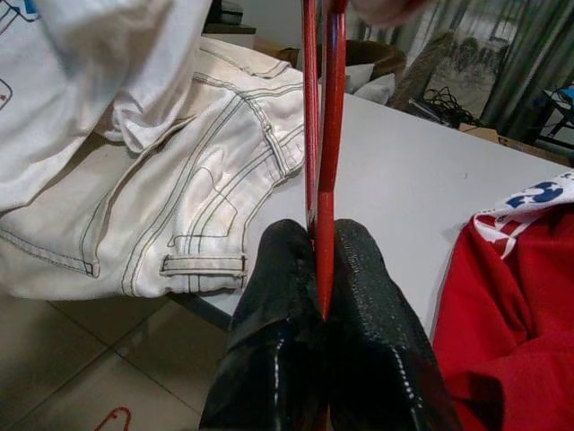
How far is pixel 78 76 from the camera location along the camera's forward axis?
0.934 ft

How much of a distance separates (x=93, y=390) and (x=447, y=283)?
2.943 ft

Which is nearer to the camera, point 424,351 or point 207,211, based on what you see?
point 424,351

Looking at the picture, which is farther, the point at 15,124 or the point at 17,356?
the point at 17,356

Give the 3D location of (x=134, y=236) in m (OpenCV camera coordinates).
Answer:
(-0.092, 0.014, 0.225)

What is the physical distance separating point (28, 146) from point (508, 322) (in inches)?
13.87

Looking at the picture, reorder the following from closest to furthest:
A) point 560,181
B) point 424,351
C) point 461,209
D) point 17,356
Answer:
point 424,351, point 560,181, point 461,209, point 17,356

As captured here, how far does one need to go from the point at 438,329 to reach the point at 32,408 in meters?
0.95

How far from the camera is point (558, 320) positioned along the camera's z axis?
0.24 m

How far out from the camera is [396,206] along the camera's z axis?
0.39m

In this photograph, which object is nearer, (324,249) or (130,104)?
(324,249)

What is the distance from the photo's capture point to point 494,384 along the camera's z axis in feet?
0.63

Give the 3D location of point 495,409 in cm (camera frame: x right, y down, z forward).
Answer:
(10.5, 9.8, 18.5)

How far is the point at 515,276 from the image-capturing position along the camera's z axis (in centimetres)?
29.3

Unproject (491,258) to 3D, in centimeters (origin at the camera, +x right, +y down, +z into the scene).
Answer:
(16.9, 3.7, 30.2)

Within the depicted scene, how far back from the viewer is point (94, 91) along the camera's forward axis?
0.28m

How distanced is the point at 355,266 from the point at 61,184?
0.25 metres

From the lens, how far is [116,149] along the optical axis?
0.904 ft

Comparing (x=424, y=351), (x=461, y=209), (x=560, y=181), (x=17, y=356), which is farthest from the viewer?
(x=17, y=356)

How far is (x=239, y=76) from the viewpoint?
1.151 feet

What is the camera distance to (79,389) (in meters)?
0.86

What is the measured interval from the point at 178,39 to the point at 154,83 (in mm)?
46

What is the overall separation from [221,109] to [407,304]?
28.6 cm
